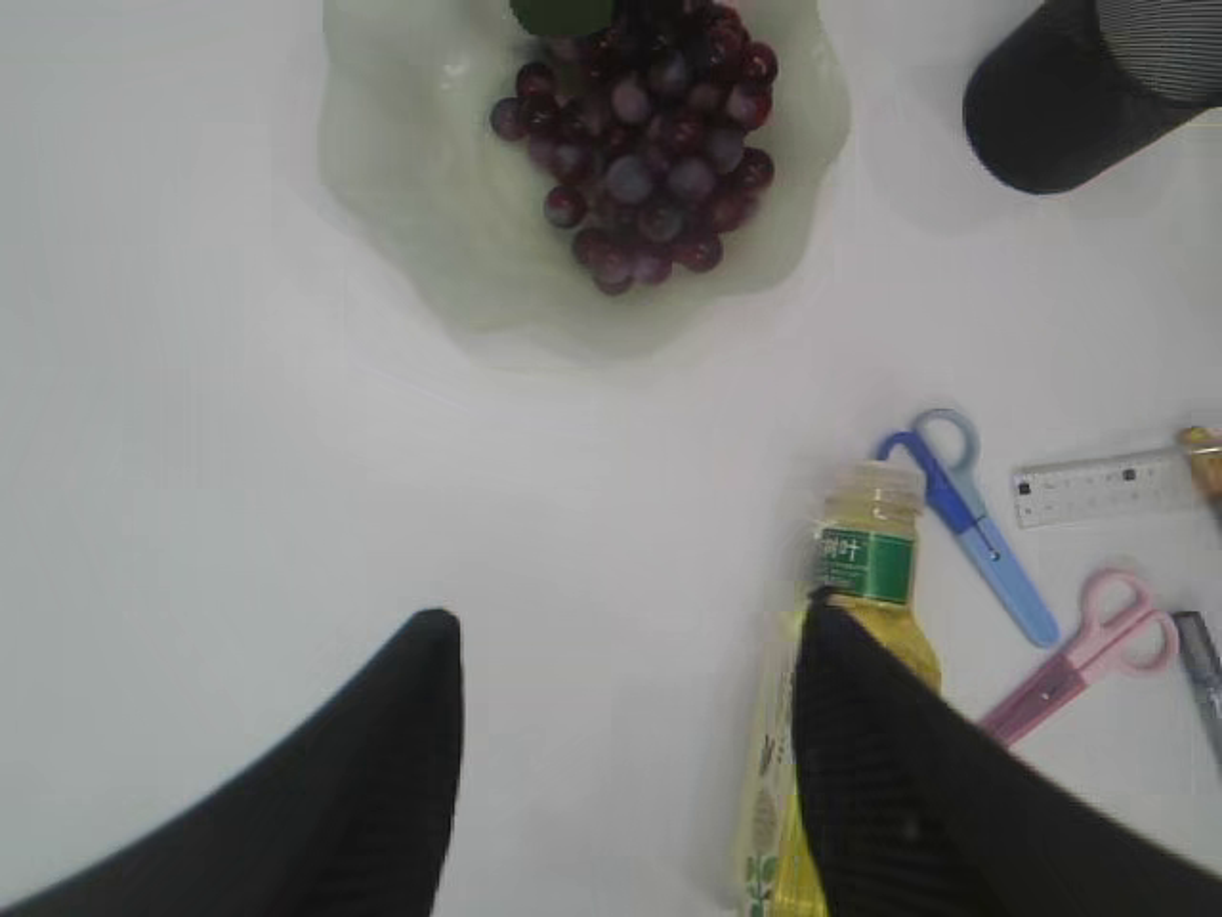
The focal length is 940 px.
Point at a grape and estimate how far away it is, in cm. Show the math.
Location: (631, 182)
Endpoints: (611, 163), (647, 198)
Size in the image = √((647 − 611)² + (198 − 163)²) = 50 px
True size ≈ 2.0 cm
Depth = focal length × true size ÷ size in the image = 940 × 2.0 ÷ 50 = 37.6 cm
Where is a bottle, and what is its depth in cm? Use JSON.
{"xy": [867, 530], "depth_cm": 39.5}
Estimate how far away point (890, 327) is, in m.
0.46
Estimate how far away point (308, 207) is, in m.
0.43
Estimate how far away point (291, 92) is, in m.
0.44
